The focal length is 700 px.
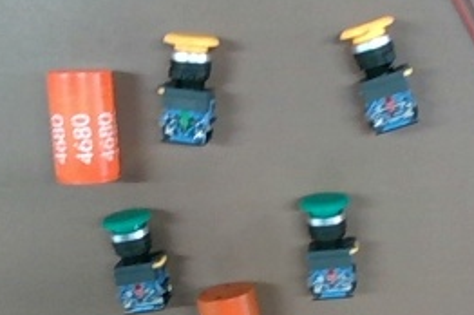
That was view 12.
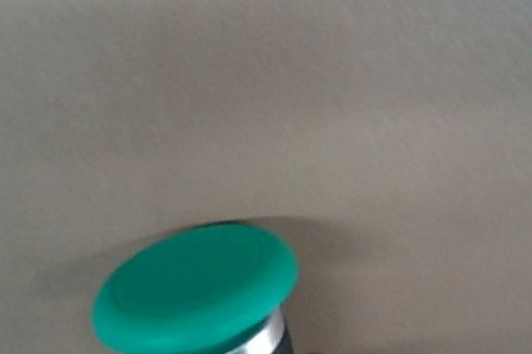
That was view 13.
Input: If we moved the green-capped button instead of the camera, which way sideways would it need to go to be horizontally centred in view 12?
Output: Left.
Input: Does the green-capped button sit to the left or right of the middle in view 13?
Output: Left.
